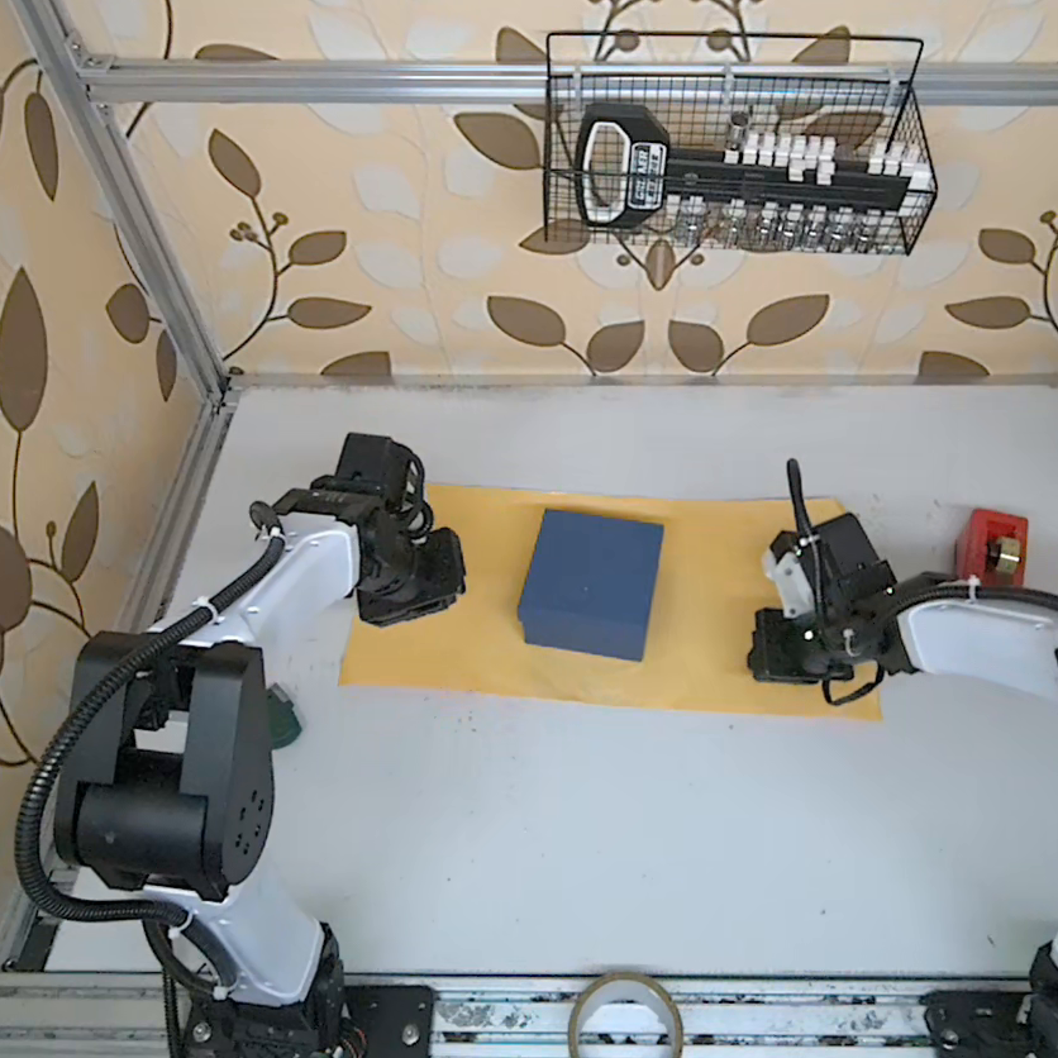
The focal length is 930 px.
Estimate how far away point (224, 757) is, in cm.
46.9
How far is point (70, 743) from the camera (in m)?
0.429
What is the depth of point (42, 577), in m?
0.911
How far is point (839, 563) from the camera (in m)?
0.789
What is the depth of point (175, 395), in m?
1.182
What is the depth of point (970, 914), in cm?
82.3
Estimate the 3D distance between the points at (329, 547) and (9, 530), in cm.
43.0
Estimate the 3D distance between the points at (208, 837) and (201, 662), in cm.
8.6
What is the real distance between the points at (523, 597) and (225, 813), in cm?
48.5
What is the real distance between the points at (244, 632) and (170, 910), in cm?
16.5
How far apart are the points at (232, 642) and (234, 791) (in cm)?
7.8
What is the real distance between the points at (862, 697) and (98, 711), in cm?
58.0
